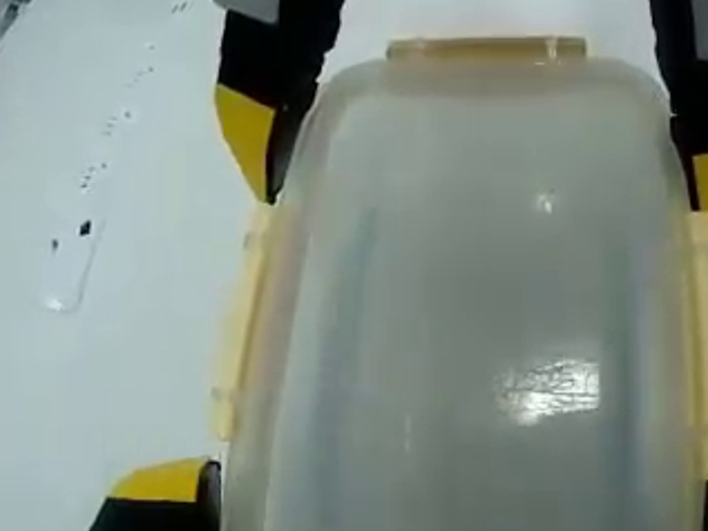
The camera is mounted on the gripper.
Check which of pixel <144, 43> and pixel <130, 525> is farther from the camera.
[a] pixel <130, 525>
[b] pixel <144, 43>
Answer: [b] pixel <144, 43>
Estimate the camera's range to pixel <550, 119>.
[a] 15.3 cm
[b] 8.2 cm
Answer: [a] 15.3 cm
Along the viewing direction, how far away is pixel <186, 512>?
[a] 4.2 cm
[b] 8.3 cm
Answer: [b] 8.3 cm
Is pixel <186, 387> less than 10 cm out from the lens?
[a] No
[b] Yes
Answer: [a] No
